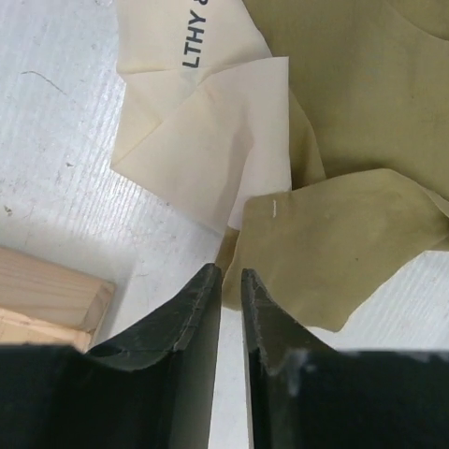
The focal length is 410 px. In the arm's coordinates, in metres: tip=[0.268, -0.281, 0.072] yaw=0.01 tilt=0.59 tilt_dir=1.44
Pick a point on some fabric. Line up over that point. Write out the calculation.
Fabric: pixel (203, 135)
Spot straight below the gripper: (226, 244)
Error right in the image ≈ -0.010 m
Error up in the image ≈ 0.047 m
Image right, in the arm's axes = (cos(yaw), sin(yaw)) = (cos(0.01), sin(0.01)) = (1.000, 0.010)
Image up, in the arm's axes = (-sin(yaw), cos(yaw)) = (-0.010, 1.000)
Move = error right × image right + error up × image up = -0.010 × (1.000, 0.010) + 0.047 × (-0.010, 1.000) = (-0.010, 0.047) m
Goal = tip + move = (0.268, -0.281) + (-0.010, 0.047) = (0.258, -0.234) m
Length of the move = √((-0.010)² + 0.047²) = 0.048 m
Lined up already (within 0.02 m)? 0.048 ≥ 0.02, so no
